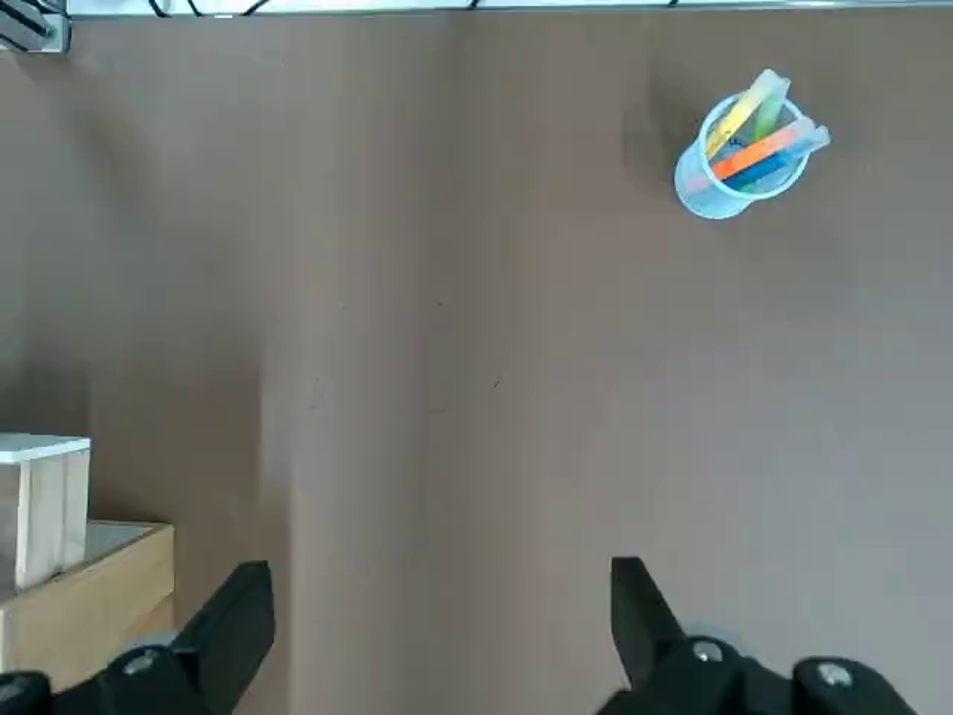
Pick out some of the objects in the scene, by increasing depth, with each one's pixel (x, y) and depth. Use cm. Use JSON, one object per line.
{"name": "colored marker", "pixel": [769, 82], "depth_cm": 44.8}
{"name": "colored marker", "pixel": [800, 128], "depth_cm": 45.5}
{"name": "colored marker", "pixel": [764, 124], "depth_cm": 48.3}
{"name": "wooden box", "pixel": [67, 627], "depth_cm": 48.8}
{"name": "colored marker", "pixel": [740, 180], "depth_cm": 51.7}
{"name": "light blue plastic cup", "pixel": [703, 194], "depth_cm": 52.5}

